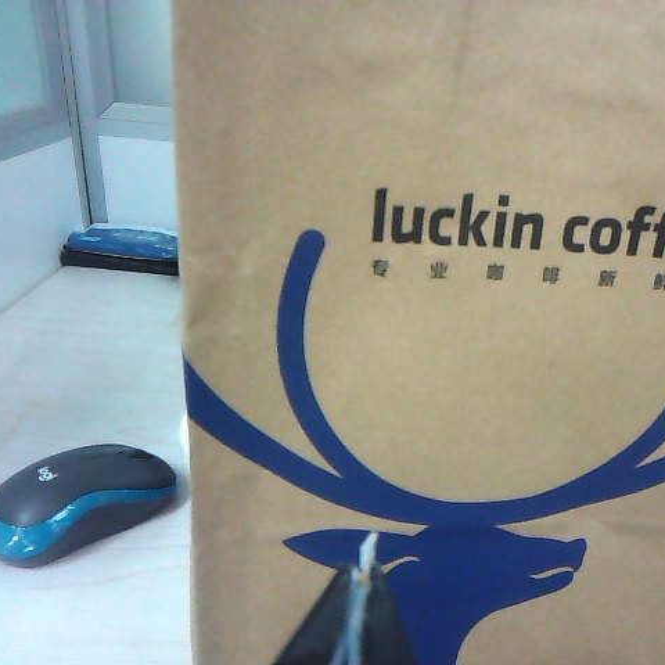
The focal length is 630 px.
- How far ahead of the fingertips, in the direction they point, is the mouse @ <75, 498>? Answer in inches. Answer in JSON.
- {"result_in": 6.7}
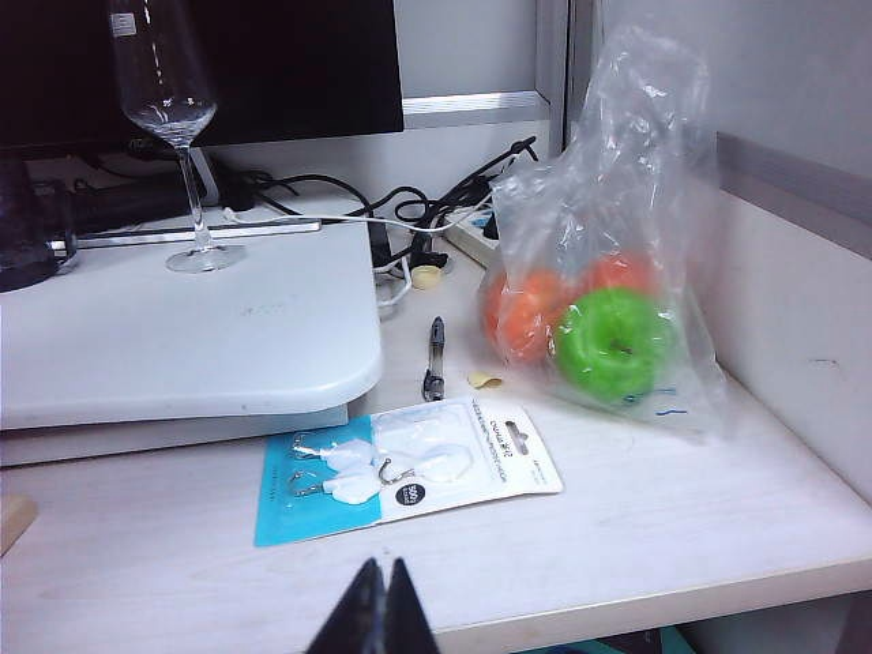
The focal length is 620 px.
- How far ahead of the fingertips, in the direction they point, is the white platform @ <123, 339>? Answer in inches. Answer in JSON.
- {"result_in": 12.0}
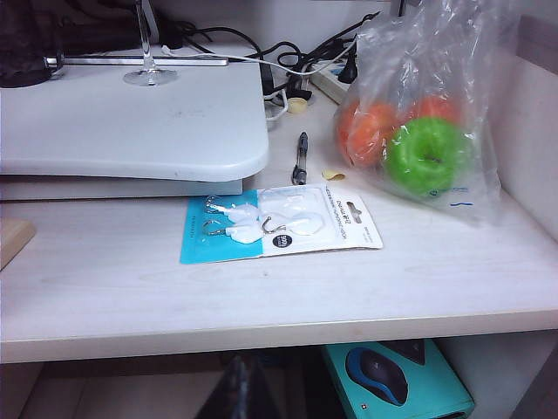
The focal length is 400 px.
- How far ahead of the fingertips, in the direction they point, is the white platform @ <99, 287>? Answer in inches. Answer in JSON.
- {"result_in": 6.6}
